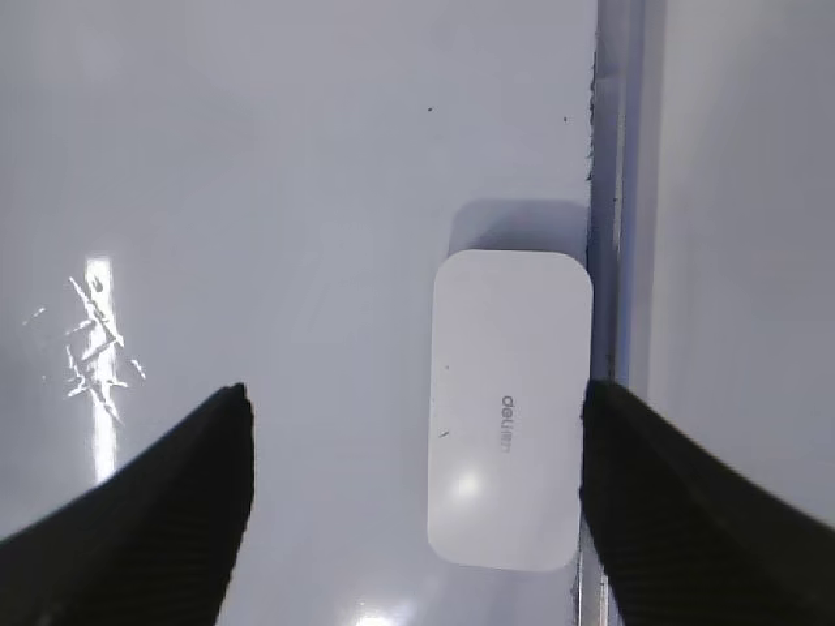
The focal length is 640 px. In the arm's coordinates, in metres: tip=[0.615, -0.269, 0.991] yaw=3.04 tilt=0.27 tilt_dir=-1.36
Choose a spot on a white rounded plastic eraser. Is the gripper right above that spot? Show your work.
White rounded plastic eraser: pixel (512, 316)
Spot straight below the gripper: (435, 297)
Gap right in the picture ~ 0.030 m
Gap up in the picture ~ -0.007 m
Picture right, in the arm's axes = (cos(yaw), sin(yaw)) = (cos(3.04), sin(3.04)) = (-0.995, 0.101)
Picture up, in the arm's axes = (-sin(yaw), cos(yaw)) = (-0.101, -0.995)
Move = gap right * picture right + gap up * picture up = 0.030 * (-0.995, 0.101) + (-0.007) * (-0.101, -0.995) = (-0.029, 0.010) m
Target = tip + move = (0.615, -0.269) + (-0.029, 0.010) = (0.586, -0.259) m
Distance to move = sqrt((-0.029)**2 + 0.010**2) = 0.031 m
Lined up (within 0.02 m)? 0.031 >= 0.02, so no
